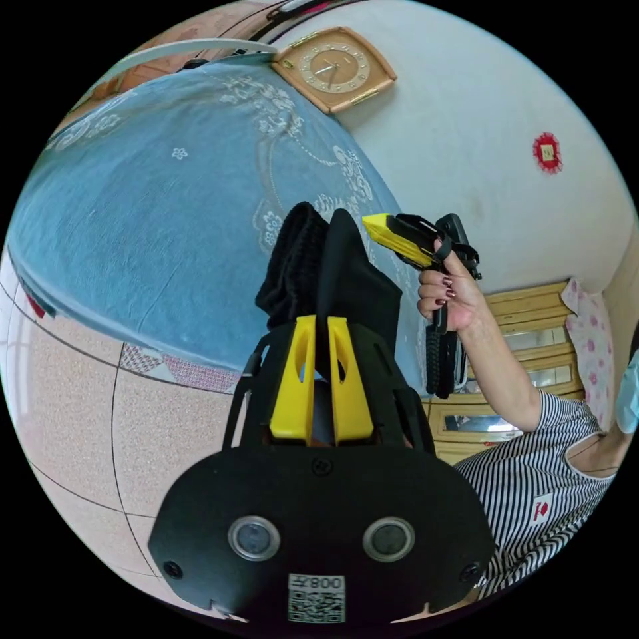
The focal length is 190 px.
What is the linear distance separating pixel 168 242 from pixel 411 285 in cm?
123.6

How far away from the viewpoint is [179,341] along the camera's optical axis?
0.214 meters

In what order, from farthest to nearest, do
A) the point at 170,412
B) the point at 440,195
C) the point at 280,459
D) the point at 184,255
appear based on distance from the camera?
1. the point at 440,195
2. the point at 170,412
3. the point at 184,255
4. the point at 280,459

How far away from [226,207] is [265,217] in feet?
0.278

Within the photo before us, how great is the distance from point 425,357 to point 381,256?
0.825 m

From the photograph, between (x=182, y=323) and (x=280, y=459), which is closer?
(x=280, y=459)

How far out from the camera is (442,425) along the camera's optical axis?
6.578 feet

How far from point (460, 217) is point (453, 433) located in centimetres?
248.9

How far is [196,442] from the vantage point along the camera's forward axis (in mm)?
792

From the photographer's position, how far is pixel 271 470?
0.045 metres

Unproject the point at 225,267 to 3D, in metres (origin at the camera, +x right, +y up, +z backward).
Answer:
(-0.149, 0.090, -0.259)

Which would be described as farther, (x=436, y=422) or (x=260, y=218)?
(x=436, y=422)

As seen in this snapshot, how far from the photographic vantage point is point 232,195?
0.269m

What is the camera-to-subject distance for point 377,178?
0.967m

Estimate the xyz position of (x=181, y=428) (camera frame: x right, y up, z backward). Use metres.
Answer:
(-0.752, -0.542, -0.745)

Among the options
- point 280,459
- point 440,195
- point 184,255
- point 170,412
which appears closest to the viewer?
point 280,459

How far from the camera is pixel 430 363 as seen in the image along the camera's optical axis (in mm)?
1221

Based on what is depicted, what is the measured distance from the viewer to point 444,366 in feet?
3.830

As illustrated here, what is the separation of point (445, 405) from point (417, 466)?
2.772 meters

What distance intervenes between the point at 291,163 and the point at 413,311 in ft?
3.235

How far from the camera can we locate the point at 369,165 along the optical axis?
90.0cm

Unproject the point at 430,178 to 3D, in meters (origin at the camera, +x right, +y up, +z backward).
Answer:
(0.780, 1.067, -0.967)
